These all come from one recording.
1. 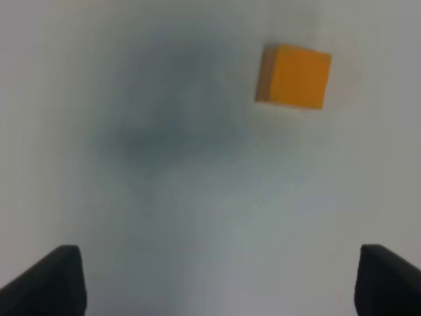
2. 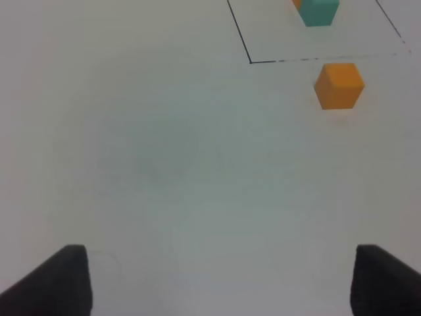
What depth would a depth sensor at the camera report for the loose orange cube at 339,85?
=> 466 mm
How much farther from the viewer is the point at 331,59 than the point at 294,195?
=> 139 mm
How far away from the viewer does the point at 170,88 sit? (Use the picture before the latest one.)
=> 316 mm
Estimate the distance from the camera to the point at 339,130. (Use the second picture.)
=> 475 mm
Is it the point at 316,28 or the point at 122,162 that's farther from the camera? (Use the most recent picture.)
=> the point at 316,28
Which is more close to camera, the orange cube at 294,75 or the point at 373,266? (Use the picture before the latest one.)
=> the point at 373,266
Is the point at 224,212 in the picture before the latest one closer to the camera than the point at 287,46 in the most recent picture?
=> yes
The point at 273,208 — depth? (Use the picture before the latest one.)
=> 335 mm
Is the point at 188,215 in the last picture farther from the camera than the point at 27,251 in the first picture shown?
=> yes
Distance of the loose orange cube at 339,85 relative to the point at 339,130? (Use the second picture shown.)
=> 53 mm
